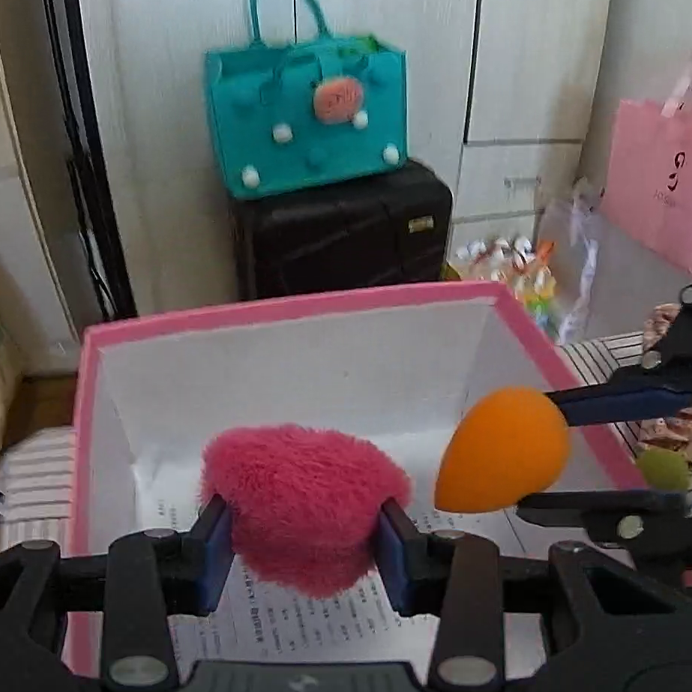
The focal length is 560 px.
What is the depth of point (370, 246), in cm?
87.5
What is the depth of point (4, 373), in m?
0.98
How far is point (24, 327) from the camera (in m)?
1.17
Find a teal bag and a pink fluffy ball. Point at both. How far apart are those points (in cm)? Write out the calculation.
Teal bag: pixel (306, 115), depth ≈ 74.0 cm
Pink fluffy ball: pixel (306, 493), depth ≈ 14.4 cm
Difference in the image plane ≈ 40.8 cm
Depth difference = 74.0 - 14.4 = 59.6 cm
Distance = sqrt(difference in the image plane^2 + depth difference^2) = sqrt(40.8^2 + 59.6^2) = 72.2 cm
